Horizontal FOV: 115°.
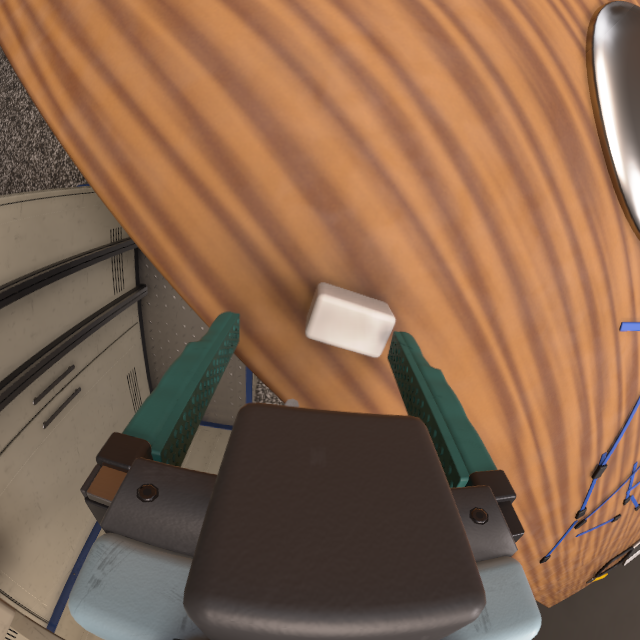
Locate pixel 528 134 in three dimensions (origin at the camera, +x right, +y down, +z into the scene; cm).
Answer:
(14.6, -13.0, 16.3)

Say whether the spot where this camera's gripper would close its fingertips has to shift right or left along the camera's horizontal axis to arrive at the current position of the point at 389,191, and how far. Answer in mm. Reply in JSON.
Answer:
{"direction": "right", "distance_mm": 45}

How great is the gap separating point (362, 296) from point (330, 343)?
38 mm

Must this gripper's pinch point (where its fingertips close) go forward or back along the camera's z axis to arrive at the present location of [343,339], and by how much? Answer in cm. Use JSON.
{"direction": "forward", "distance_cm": 2.1}

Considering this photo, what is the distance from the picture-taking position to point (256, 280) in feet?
0.678

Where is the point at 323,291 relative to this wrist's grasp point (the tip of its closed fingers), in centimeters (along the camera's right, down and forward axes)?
(0.4, -2.5, 1.7)

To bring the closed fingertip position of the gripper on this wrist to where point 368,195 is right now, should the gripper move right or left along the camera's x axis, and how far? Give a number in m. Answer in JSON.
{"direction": "right", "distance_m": 0.032}

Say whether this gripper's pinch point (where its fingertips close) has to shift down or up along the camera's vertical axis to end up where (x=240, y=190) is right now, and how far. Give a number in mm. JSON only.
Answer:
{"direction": "up", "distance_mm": 89}

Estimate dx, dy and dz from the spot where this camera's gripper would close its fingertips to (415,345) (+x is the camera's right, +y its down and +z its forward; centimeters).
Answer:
(4.9, 0.4, -1.6)

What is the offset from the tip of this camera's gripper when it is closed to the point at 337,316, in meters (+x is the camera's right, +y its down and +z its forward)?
(0.012, -0.011, 0.016)

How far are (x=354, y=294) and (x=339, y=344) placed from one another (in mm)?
34

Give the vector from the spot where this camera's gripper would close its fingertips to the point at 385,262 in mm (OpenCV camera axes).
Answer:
(45, -46, 33)

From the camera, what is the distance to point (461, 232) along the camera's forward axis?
19.3 cm

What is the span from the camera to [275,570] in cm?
2.4

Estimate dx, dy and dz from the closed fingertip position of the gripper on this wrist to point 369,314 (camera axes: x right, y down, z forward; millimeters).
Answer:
(31, -12, 15)

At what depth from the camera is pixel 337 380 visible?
236mm

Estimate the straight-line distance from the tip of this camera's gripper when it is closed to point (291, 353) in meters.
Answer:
0.063

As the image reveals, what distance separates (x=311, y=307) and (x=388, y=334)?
0.164 ft

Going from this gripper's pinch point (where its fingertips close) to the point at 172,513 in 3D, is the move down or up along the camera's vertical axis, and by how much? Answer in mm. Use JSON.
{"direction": "down", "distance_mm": 27}

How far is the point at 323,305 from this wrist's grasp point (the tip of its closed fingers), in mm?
22
